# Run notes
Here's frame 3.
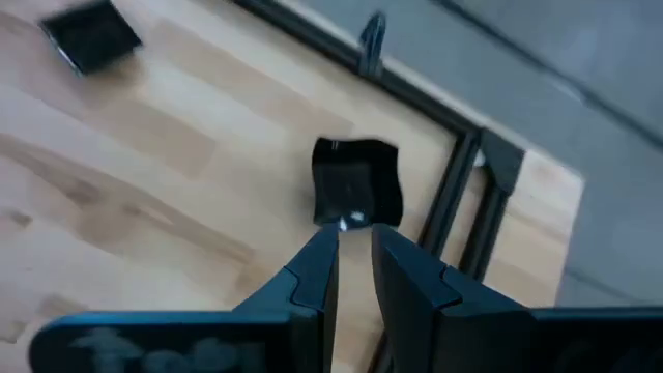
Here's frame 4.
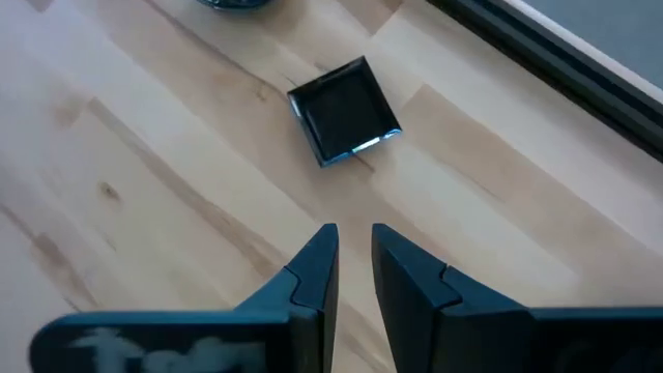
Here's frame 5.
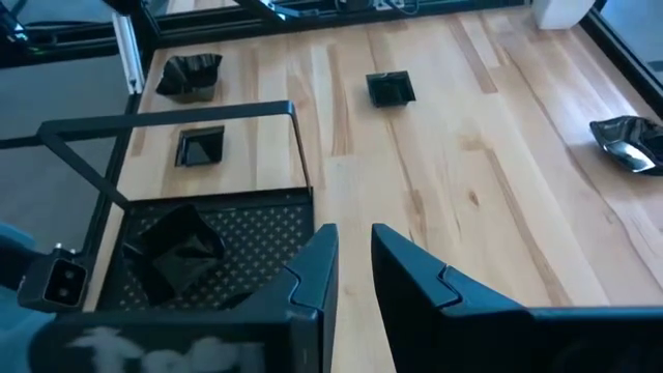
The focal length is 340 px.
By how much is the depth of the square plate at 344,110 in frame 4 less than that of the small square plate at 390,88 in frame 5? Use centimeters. 23.8
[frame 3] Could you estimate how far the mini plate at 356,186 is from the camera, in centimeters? 31.9
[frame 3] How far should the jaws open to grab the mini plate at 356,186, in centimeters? 8.3
